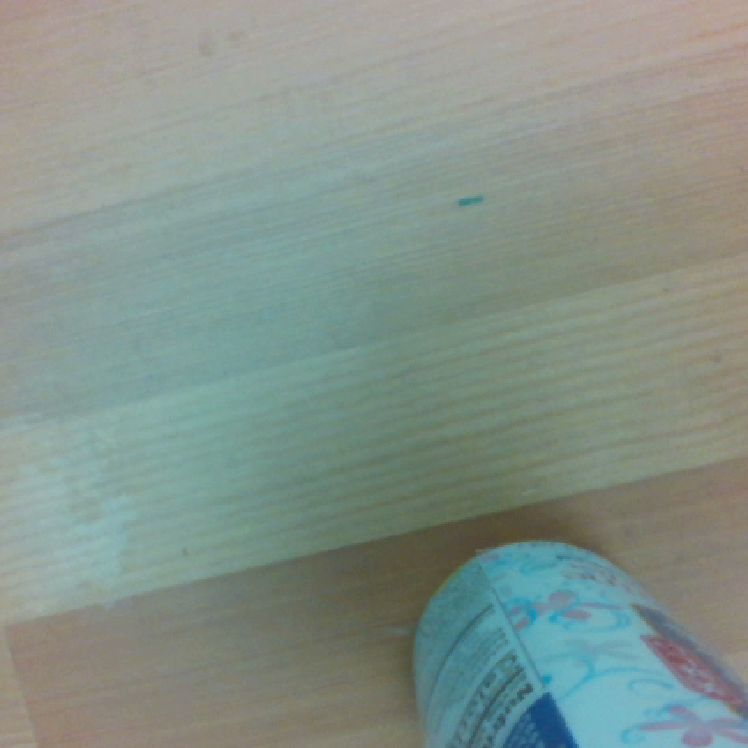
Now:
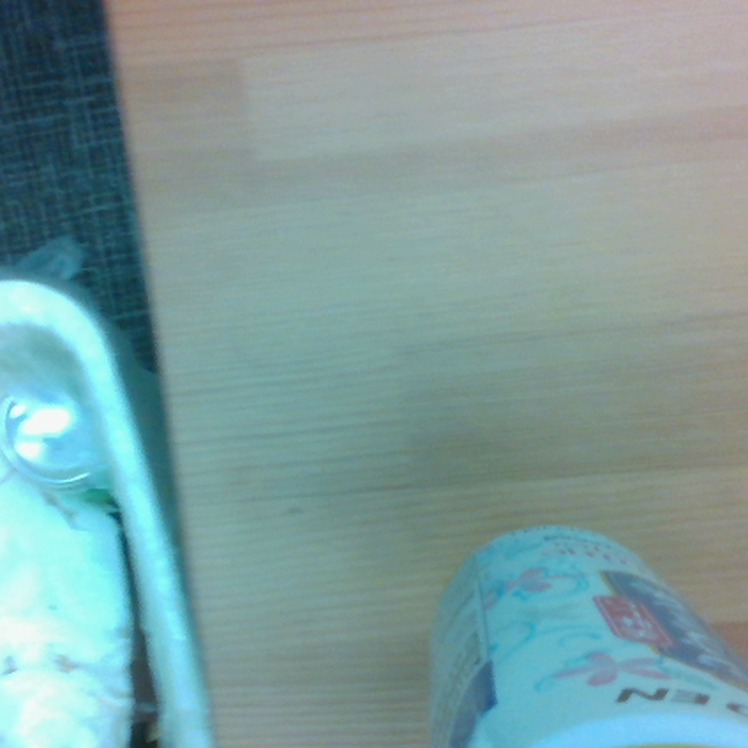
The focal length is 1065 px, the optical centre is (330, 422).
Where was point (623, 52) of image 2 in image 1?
out of view
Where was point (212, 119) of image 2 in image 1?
out of view
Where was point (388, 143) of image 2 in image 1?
out of view
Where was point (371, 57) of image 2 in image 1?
out of view
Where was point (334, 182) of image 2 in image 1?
out of view
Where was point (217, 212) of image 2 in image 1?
out of view
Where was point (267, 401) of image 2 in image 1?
out of view
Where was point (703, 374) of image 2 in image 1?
[65, 299]
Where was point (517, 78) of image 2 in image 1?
out of view
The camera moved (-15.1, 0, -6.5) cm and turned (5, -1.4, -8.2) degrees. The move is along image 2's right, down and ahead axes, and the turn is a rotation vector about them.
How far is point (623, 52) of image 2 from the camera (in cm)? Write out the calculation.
Same point in image 1: out of view, so can't triangulate
Depth by eye ≈ 29.6 cm
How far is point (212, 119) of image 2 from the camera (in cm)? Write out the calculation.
Same point in image 1: out of view, so can't triangulate
Depth by eye ≈ 30.3 cm
